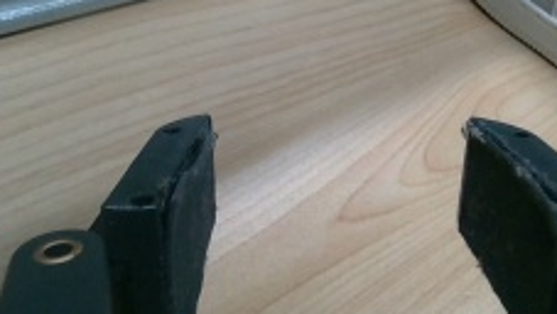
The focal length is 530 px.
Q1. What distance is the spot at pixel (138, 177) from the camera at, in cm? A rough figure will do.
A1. 8 cm

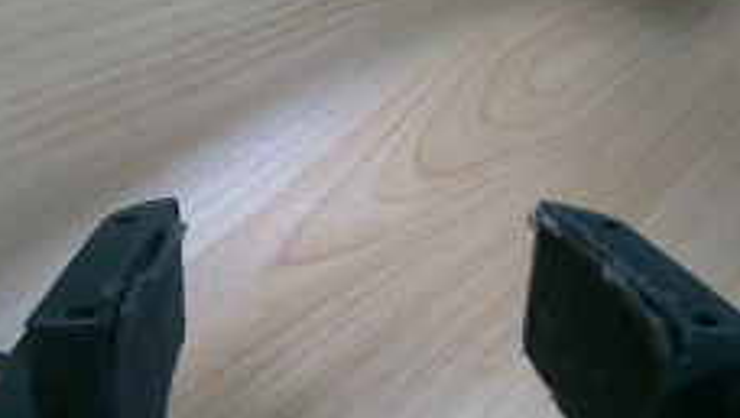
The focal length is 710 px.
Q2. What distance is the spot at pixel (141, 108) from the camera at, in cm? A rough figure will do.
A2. 15 cm

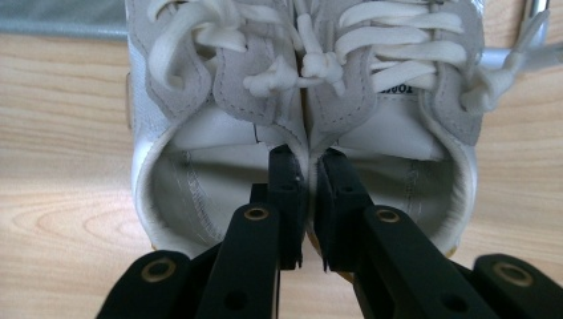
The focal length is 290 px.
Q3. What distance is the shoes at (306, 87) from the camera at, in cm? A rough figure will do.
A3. 10 cm

